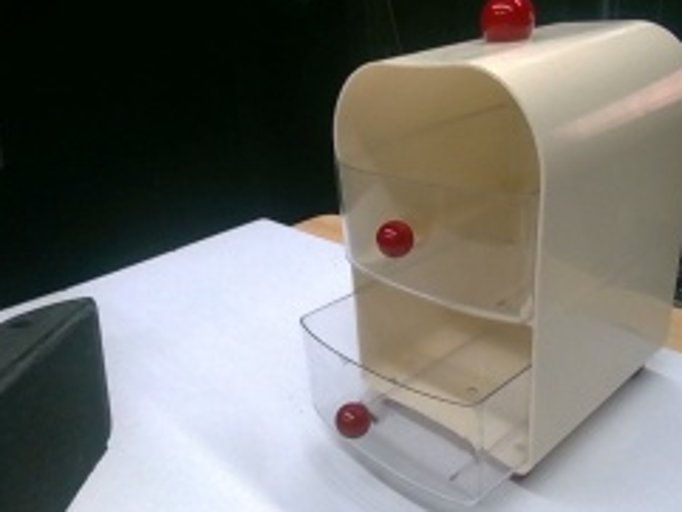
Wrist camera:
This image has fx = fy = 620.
Input: Find the distance between the spot at pixel x=592, y=117 and the camera. Report lengths in cm. A rough figure will do. Just the number.
Output: 27
Input: i need the depth for the spot at pixel x=479, y=422
Report lengths in cm. A rough figure will do. Just the number.
Output: 26
Input: How much distance lies between the spot at pixel x=374, y=502 and the spot at pixel x=479, y=422, point to point? Report lengths in cm. A rough figure will do. Just the number.
Output: 9
Input: What distance is the spot at pixel x=374, y=502 from the camera at? Report lengths in cm. A rough figure will do. Just the number.
Output: 32
Input: Can you tell how far the spot at pixel x=15, y=103 is from the camera? Report lengths in cm. A rough figure will do. Just the number.
Output: 120
Input: I want to know how far the spot at pixel x=94, y=442 is from the camera. Report lengths in cm. A rough figure will do. Just the number.
Output: 9
Input: Compare the depth of the spot at pixel x=241, y=162 and the spot at pixel x=598, y=128; which is closer to the camera?
Output: spot at pixel x=598, y=128
